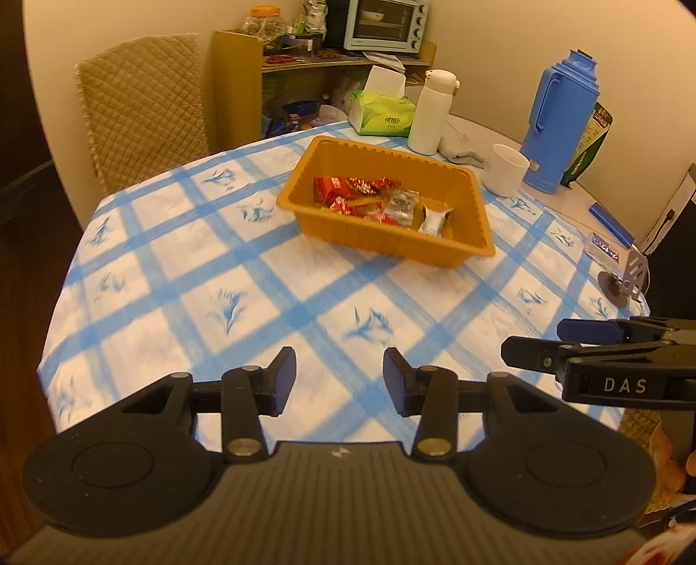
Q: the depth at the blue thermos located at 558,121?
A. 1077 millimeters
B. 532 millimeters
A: B
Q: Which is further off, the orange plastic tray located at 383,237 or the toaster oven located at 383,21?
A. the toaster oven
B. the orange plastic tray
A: A
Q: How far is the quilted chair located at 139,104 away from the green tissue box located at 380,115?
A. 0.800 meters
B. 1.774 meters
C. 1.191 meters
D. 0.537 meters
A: A
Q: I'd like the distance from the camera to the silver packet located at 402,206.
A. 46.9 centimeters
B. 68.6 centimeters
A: A
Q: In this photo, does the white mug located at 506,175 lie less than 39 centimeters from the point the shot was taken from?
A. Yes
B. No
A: B
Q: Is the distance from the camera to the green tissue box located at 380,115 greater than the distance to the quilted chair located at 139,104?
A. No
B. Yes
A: A
